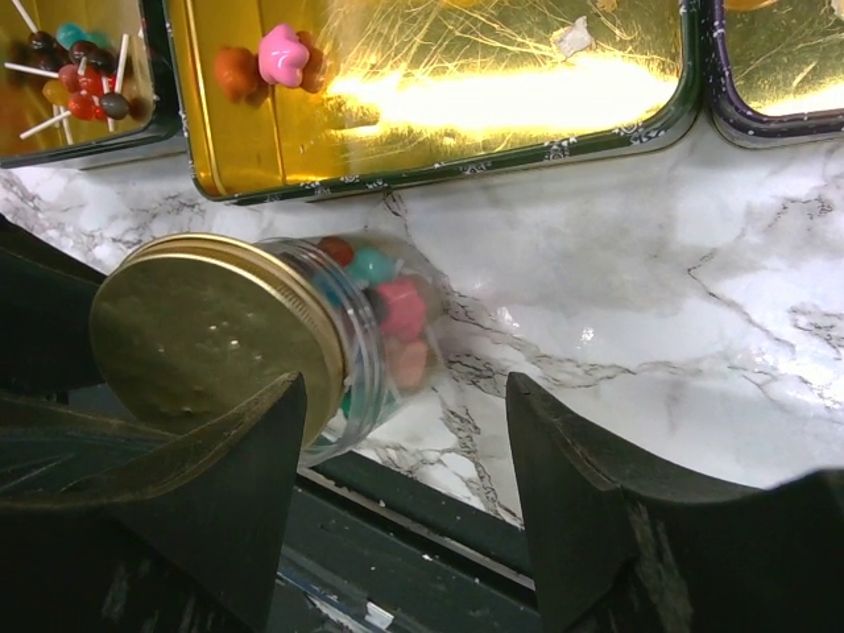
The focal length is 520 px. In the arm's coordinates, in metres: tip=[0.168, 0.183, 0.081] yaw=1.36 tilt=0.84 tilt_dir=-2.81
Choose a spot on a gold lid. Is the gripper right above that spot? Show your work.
Gold lid: at (201, 319)
Going straight down, the gripper lands at: (495, 341)
Error right in the picture ≈ -0.058 m
Error up in the picture ≈ 0.019 m
Picture right, in the arm's axes = (cos(yaw), sin(yaw)) = (cos(1.36), sin(1.36)) = (0.209, 0.978)
Picture up, in the arm's axes = (-sin(yaw), cos(yaw)) = (-0.978, 0.209)
Move = error right × picture right + error up × picture up = -0.058 × (0.209, 0.978) + 0.019 × (-0.978, 0.209) = (-0.031, -0.053) m
Target = tip + move = (0.168, 0.183) + (-0.031, -0.053) = (0.137, 0.130) m
Distance to move = √((-0.031)² + (-0.053)²) = 0.061 m
Lined up (within 0.02 m)? 0.061 ≥ 0.02, so no
